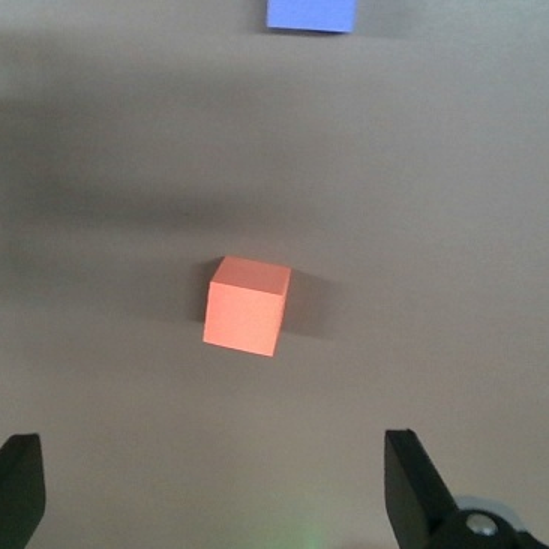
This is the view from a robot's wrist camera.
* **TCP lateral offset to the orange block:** Right: 0.4 inches.
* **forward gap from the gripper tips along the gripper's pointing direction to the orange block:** 12.7 inches.
